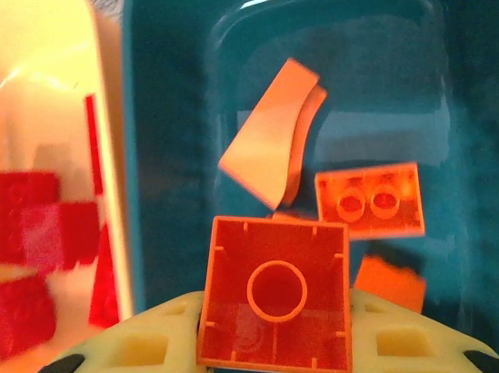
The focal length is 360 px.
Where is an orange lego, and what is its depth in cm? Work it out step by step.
Position in the image: (375, 200)
Opposite edges: (318, 209), (420, 198)
Size in the image = √((420 - 318)² + (209 - 198)²) = 103 px
True size ≈ 4.7 cm
Depth = focal length · true size / size in the image = 360 · 4.7 / 103 = 16.4 cm
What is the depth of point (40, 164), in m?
0.258
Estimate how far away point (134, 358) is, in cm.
6.2
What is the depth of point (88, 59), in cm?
24.6
